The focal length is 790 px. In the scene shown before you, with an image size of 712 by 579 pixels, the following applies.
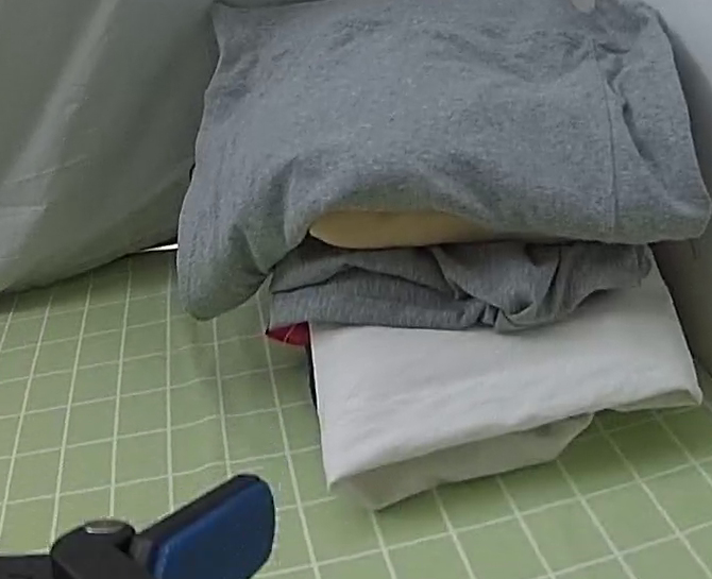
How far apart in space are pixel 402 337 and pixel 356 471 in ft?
0.268

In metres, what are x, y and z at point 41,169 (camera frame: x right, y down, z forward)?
(-0.263, -0.096, 0.616)

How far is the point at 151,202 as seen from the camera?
25.52 inches

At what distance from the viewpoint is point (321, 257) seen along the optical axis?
45.6 cm

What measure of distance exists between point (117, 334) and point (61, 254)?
93 mm

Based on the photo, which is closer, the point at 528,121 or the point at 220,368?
the point at 528,121

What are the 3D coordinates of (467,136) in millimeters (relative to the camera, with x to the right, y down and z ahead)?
(57, -80, 407)

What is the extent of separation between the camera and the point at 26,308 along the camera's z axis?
676mm

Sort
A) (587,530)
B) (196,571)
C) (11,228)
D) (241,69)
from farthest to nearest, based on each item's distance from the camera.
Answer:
(11,228) → (241,69) → (587,530) → (196,571)

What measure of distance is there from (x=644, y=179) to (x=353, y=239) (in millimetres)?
159

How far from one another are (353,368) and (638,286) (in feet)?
0.571

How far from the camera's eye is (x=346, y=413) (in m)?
0.423

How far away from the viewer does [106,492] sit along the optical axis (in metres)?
0.464

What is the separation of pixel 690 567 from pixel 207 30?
0.490 metres

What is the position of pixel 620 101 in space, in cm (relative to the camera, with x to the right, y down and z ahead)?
(14.3, -10.5, 41.2)

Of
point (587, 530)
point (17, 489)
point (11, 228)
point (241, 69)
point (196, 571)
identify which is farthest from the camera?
point (11, 228)

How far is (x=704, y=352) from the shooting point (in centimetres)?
49.1

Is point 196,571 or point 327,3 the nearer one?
point 196,571

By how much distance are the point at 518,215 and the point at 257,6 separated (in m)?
0.296

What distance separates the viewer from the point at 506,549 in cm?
39.6

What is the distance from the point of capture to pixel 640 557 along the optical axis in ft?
1.236

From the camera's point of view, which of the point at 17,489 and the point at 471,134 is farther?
the point at 17,489

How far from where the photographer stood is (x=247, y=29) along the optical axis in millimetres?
573
